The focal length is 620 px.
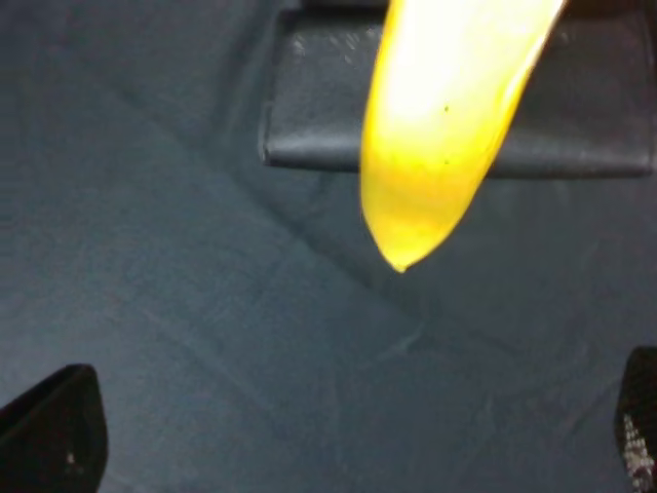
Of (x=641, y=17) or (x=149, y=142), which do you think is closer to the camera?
(x=641, y=17)

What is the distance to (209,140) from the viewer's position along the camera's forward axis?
0.339m

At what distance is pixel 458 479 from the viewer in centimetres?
37.5

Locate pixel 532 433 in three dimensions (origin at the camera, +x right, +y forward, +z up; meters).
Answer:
(0.117, 0.361, -0.109)

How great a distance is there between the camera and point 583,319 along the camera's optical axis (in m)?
0.340

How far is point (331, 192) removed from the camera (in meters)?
0.339

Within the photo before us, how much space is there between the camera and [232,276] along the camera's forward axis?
14.12 inches

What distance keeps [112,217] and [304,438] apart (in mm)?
173

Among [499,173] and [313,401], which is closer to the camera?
[499,173]

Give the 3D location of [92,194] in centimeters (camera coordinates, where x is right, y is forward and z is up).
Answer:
(-13.3, 35.6, 2.8)

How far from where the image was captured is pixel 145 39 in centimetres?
32.9

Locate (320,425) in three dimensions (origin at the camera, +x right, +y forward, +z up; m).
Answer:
(-0.004, 0.377, -0.110)

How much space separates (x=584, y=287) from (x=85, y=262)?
0.920ft

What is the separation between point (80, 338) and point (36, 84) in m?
0.149

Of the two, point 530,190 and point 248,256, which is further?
point 248,256

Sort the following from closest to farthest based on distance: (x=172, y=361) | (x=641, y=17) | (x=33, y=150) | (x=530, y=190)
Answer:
(x=641, y=17) < (x=530, y=190) < (x=33, y=150) < (x=172, y=361)

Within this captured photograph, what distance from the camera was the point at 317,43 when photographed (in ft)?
0.952

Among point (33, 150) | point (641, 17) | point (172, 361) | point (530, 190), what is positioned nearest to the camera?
point (641, 17)

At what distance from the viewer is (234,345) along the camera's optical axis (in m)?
0.370

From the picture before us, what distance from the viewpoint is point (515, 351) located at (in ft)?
1.147

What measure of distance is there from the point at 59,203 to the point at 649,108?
309 millimetres

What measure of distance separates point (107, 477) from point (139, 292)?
0.429 feet

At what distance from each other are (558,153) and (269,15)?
15.7 cm
